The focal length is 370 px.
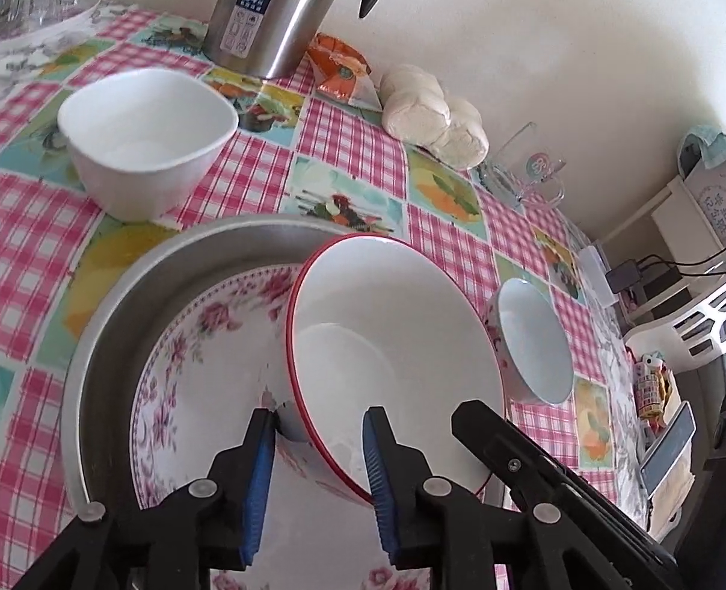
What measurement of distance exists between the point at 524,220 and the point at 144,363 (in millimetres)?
544

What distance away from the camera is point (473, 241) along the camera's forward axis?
0.400 meters

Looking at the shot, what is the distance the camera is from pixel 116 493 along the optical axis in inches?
3.61

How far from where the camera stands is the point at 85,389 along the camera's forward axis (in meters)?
0.103

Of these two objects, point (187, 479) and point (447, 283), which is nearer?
point (187, 479)

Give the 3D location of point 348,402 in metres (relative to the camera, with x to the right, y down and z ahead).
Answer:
(-0.006, 0.048, 0.160)

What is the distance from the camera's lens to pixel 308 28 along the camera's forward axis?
0.345 m

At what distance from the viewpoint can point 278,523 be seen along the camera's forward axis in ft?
0.454

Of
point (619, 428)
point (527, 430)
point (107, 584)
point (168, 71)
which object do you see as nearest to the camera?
point (107, 584)

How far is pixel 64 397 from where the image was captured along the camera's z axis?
0.095 meters

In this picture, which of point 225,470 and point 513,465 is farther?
point 513,465

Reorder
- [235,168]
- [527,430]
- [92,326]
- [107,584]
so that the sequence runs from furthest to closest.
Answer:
1. [527,430]
2. [235,168]
3. [92,326]
4. [107,584]

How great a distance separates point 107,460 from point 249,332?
3.72 inches

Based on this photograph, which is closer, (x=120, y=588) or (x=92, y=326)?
(x=120, y=588)

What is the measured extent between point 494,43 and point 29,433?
0.686 meters

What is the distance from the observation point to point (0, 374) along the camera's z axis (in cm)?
11.9

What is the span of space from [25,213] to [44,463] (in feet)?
0.533

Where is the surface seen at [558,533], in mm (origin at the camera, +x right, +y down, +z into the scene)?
(45, 50, 60)

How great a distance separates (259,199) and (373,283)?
149 millimetres

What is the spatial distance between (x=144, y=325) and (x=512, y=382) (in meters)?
0.242

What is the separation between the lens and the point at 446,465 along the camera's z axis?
147mm

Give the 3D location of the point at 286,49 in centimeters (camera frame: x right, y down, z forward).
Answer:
(-7.8, -28.6, 35.1)

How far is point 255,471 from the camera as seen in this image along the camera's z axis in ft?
0.266
